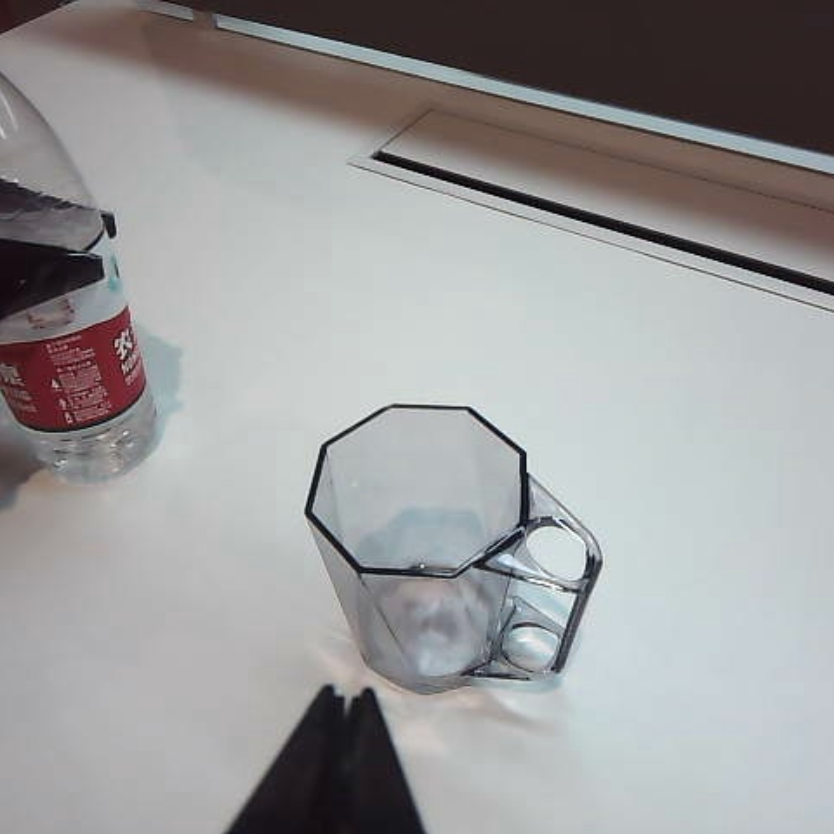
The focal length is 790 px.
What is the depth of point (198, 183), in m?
0.624
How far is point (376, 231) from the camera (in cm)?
56.9
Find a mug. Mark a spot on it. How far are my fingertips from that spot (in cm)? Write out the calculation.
Where the fingertips would meet: at (351, 722), depth ≈ 9.6 cm
Mug: at (433, 525), depth ≈ 34.4 cm
Forward = object depth - fingertip depth = 34.4 - 9.6 = 24.8 cm
Right of the fingertips ≈ 1.3 cm
Down from the fingertips ≈ 1.1 cm
Total distance = √(forward² + right² + down²) = √(24.8² + 1.3² + 1.1²) = 24.9 cm
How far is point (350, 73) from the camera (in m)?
0.749
